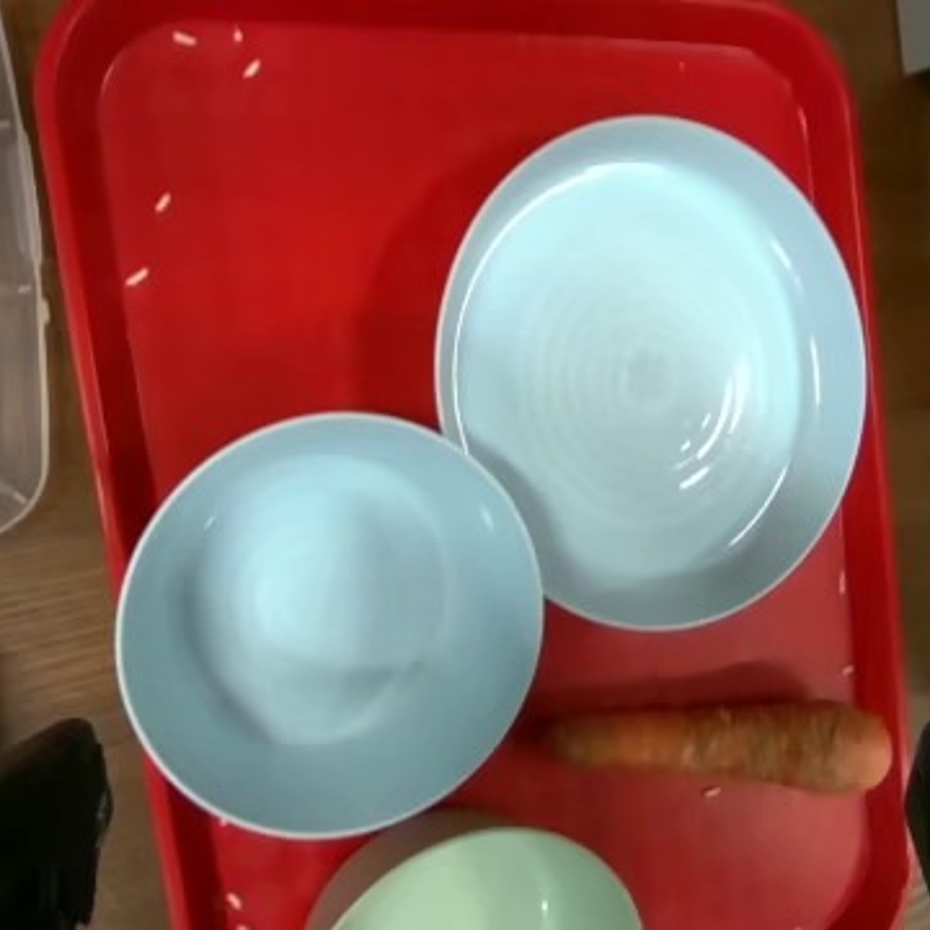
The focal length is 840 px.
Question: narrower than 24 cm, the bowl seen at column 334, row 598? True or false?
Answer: True

